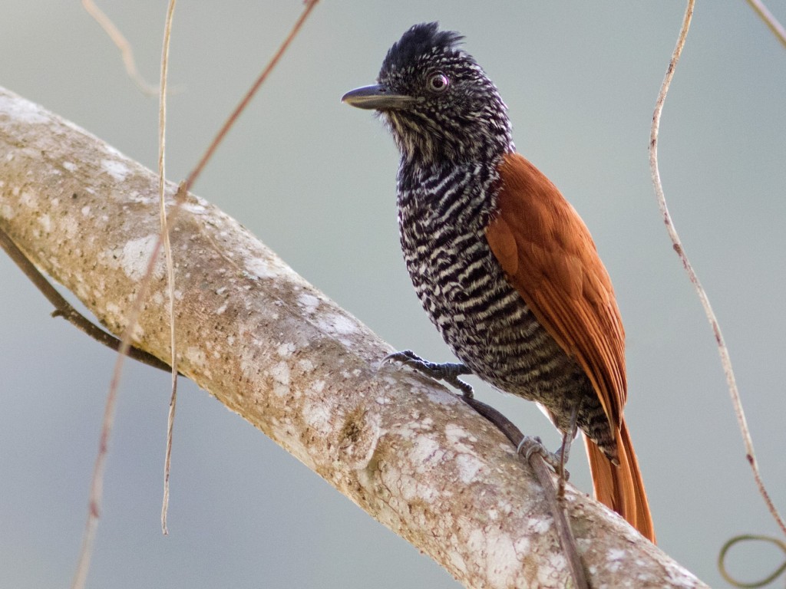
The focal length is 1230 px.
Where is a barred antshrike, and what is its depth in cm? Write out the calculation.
Location: (503, 258)
Edges: (397, 42), (648, 537)
Size in the image = √((648 - 397)² + (537 - 42)²) = 555 px
Physical size ≈ 14.5 cm
Depth = focal length × physical size / size in the image = 1230 × 14.5 / 555 = 32.1 cm
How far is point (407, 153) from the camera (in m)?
0.342
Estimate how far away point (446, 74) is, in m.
0.336
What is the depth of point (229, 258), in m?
0.308
